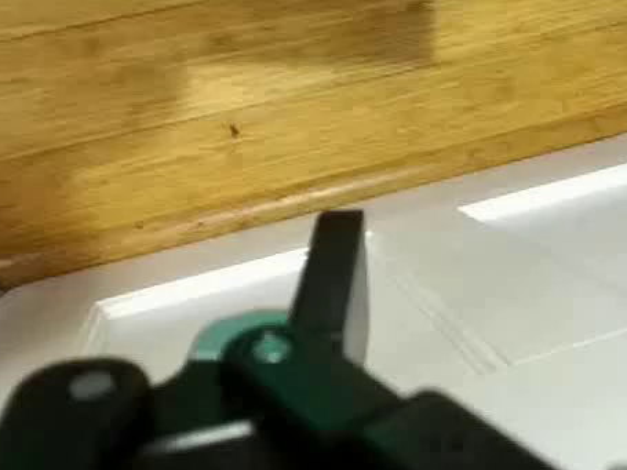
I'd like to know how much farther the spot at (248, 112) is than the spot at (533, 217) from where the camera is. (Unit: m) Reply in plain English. Around 0.27 m deeper.
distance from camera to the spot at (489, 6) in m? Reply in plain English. 1.30 m from the camera.
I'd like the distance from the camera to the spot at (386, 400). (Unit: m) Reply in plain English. I'd say 0.11 m.
